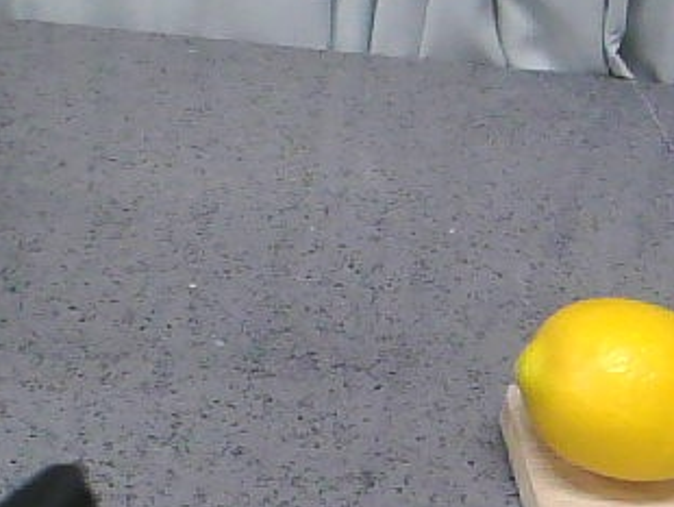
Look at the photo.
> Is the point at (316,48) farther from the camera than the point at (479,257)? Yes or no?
yes
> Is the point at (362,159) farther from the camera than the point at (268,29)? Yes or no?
no
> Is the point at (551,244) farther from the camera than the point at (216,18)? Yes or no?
no
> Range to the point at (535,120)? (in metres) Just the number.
0.65
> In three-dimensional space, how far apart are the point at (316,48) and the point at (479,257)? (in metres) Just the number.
0.23
